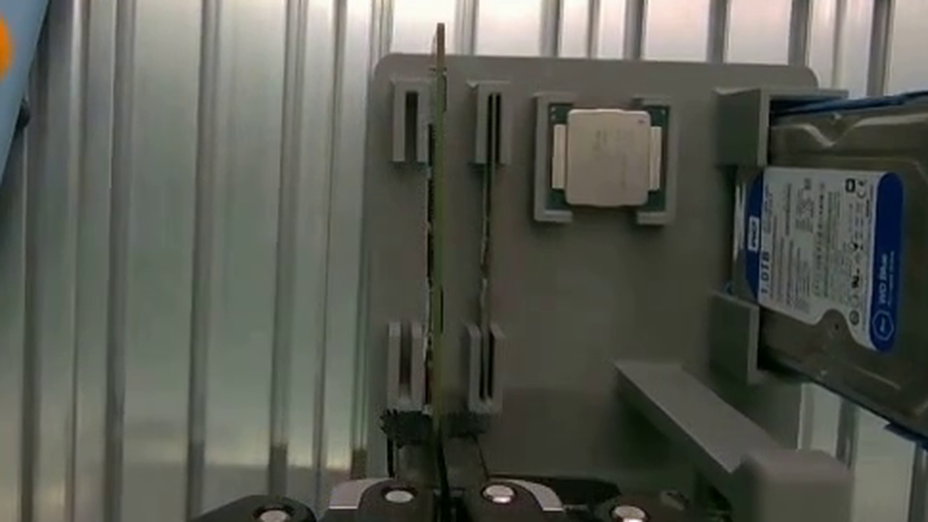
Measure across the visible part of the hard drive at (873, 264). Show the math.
True size ≈ 10.2 cm
Edge pixels: (873, 102), (873, 409)
Size in pixels = 409 - 102 = 307 px
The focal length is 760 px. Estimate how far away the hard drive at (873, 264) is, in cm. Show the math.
Distance from the camera = focal length × true size / size in pixels = 760 × 10.2 / 307 = 25.3 cm
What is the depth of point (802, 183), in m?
0.292
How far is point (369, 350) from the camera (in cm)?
35.8
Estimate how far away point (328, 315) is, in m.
0.360
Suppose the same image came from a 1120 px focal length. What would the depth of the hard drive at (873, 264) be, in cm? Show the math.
Distance from the camera = focal length × true size / size in pixels = 1120 × 10.2 / 307 = 37.2 cm
